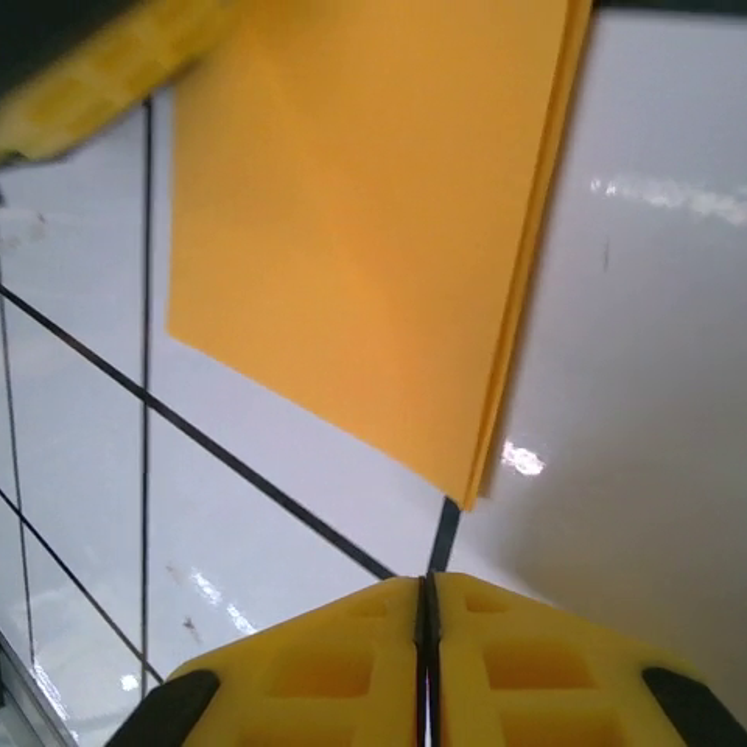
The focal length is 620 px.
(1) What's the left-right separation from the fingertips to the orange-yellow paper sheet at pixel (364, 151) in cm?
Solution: left 1.1
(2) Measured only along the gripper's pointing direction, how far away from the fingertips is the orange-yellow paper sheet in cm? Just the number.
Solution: 4.1
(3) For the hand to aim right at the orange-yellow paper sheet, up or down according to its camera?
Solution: up
